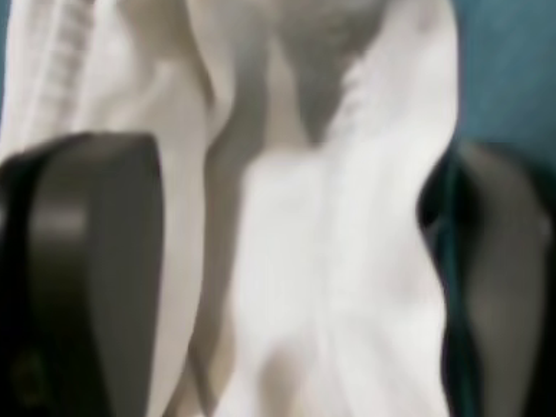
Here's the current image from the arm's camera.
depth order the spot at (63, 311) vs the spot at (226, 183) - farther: The spot at (226, 183)
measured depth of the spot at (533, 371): 3.3 in
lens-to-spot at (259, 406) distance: 6.1 in
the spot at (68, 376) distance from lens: 3.6 in
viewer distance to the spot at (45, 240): 3.4 in
